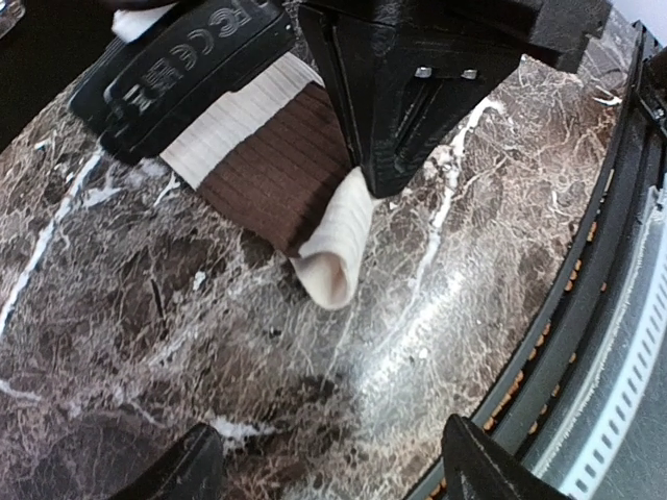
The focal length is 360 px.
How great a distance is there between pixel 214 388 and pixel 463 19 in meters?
0.16

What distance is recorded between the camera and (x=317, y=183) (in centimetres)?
15.5

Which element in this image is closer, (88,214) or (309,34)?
(309,34)

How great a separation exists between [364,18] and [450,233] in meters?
0.12

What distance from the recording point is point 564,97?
8.69 inches

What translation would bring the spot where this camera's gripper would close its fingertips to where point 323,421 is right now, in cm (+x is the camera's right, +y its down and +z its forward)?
(-0.3, 2.1, 5.1)

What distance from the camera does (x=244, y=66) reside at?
7.0 centimetres

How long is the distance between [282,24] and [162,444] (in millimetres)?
157

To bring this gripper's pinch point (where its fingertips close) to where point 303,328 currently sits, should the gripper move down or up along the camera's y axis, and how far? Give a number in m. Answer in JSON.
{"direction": "up", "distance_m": 0.019}

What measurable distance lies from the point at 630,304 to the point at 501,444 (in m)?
0.14

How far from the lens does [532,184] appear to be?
0.19 meters

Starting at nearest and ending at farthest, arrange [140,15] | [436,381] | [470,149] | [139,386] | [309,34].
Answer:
[140,15]
[309,34]
[139,386]
[436,381]
[470,149]

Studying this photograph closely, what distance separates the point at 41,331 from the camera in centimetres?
12.7

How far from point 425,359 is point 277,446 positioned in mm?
76

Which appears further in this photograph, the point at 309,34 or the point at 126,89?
the point at 309,34

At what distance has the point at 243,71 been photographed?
0.07 m

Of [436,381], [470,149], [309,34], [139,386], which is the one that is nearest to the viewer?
[309,34]

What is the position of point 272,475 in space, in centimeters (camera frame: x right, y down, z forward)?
(-2.2, 9.6, 13.2)

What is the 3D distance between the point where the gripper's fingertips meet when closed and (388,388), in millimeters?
65

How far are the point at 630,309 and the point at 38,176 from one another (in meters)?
0.37

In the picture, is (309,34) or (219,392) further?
(219,392)

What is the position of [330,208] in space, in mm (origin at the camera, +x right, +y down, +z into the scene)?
(2, -16, 135)

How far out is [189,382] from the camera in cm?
13.6

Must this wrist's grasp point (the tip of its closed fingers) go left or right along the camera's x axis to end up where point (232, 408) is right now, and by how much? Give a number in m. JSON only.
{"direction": "left", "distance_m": 0.040}

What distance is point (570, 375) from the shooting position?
0.549 ft

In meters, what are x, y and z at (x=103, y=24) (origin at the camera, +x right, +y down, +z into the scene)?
(-0.124, -0.128, 0.146)

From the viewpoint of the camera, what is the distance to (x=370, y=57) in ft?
0.27
